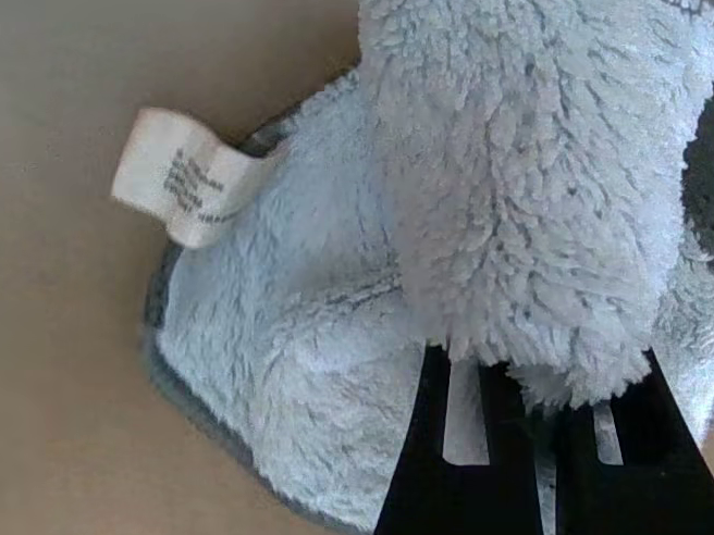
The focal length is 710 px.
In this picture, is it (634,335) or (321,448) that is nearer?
(634,335)

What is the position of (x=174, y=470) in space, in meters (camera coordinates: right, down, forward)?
(-0.044, 0.051, 0.184)

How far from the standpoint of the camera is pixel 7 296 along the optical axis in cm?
17.4

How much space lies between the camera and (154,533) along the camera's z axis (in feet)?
0.610

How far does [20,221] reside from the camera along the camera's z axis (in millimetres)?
173

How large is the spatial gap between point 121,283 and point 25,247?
2.3cm

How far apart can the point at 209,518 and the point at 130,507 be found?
0.063 ft

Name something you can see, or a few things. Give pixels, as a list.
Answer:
- white care label (181, 176)
- cloth (519, 176)

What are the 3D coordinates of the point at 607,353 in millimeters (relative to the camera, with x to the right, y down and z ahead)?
(34, 12, 91)

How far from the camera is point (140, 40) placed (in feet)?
0.546

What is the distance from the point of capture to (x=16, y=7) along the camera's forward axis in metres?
0.166

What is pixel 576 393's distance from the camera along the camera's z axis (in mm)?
92

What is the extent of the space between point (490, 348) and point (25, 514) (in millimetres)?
136

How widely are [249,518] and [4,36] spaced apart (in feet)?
0.413

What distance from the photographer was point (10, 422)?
177mm

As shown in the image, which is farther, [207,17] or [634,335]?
[207,17]

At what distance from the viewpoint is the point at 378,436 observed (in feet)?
0.442
